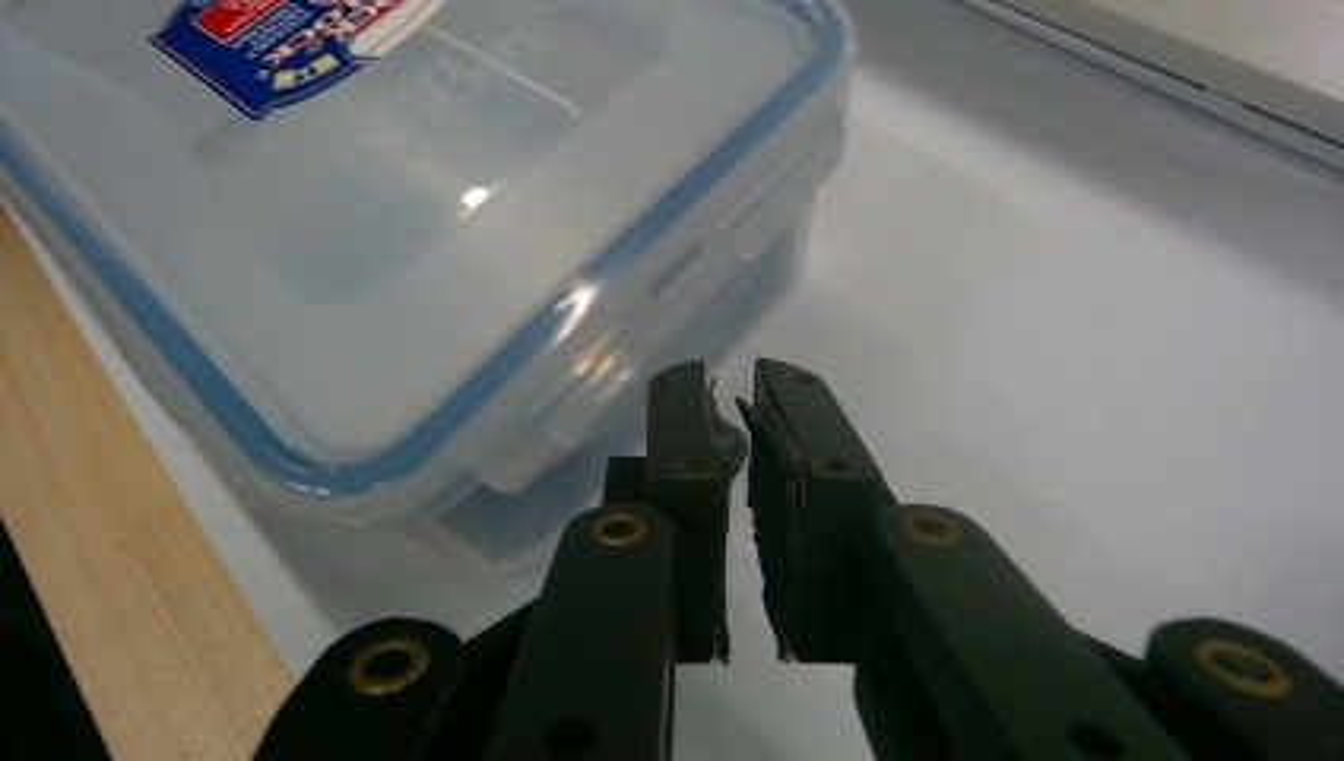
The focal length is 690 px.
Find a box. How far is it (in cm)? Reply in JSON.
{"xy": [394, 204], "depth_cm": 11.4}
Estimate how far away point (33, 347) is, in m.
0.199
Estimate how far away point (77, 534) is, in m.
0.167
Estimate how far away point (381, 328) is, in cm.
10.5
